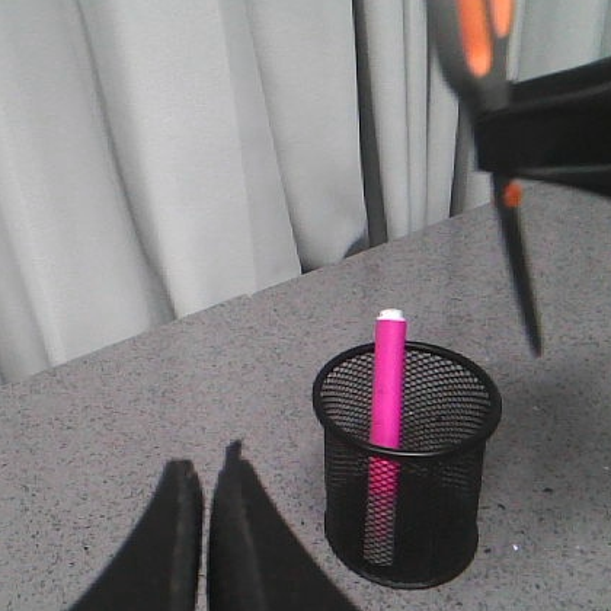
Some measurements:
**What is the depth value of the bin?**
The depth of the bin is 31.7 centimeters.

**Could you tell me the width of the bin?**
The estimated width of the bin is 7.3 centimeters.

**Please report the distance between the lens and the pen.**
In camera coordinates, the pen has a depth of 34.6 centimeters.

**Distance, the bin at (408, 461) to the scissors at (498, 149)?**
The segment joining the bin and the scissors has a length of 13.9 centimeters.

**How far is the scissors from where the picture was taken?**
The camera's distance to the scissors comes out to 25.9 centimeters.

